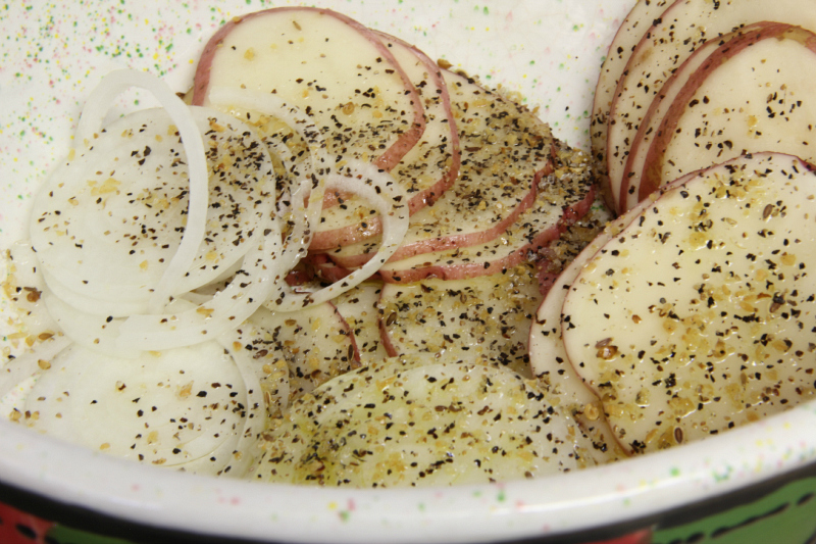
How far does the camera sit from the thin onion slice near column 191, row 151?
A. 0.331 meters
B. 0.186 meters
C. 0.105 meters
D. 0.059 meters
B
